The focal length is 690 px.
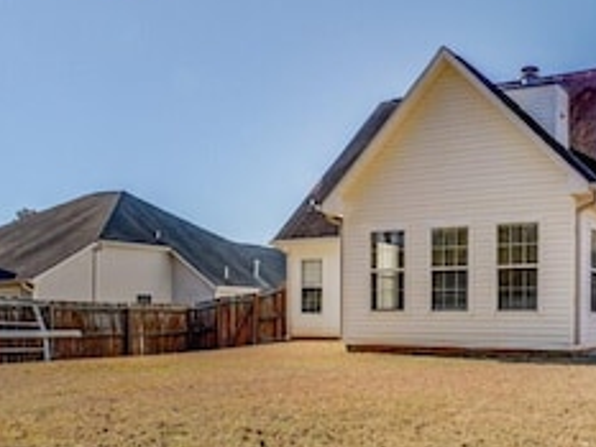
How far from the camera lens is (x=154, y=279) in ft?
99.6

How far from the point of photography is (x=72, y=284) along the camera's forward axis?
27.6 m

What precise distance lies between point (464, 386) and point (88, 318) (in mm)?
12035

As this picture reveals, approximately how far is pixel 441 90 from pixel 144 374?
7.37 m

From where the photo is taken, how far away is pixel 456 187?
1308 cm

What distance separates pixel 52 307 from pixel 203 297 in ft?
44.0

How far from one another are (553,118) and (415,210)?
429cm

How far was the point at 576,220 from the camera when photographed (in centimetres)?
1159

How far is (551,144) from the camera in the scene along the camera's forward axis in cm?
1202

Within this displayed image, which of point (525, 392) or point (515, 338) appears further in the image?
point (515, 338)

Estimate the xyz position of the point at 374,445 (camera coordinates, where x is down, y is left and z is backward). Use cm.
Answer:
(177, -62, -532)

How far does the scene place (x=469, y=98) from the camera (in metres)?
13.1

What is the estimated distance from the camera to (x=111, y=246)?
28342mm

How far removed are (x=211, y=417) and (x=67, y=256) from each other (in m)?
21.5

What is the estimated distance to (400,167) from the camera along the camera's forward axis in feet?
45.4

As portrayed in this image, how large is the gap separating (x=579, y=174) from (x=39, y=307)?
40.4ft

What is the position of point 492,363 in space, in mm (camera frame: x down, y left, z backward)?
(2297, -3202, -10732)

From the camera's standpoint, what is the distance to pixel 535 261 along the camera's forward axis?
12.0 meters

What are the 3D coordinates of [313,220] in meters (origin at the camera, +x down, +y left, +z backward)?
(-0.03, -0.64, -20.70)
